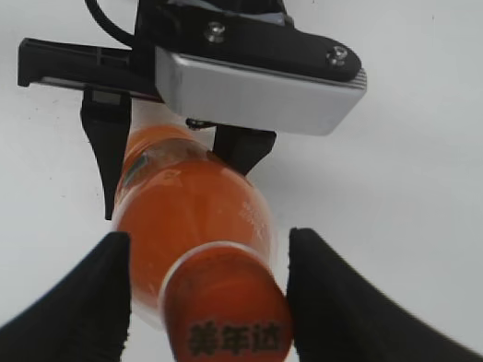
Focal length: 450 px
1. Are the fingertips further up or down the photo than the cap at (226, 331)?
up
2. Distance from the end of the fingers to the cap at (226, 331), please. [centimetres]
2.1
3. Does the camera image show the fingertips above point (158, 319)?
yes
